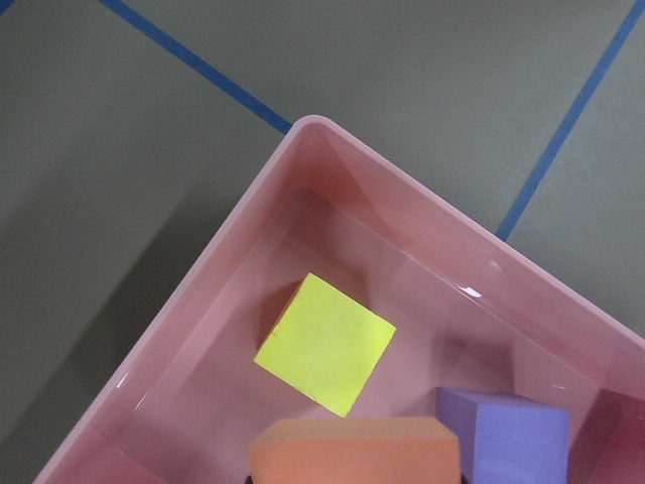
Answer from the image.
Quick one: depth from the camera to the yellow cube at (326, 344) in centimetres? 27.2cm
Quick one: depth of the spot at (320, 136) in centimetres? 25.9cm
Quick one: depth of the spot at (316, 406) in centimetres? 32.7cm
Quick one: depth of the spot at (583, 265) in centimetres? 36.5cm
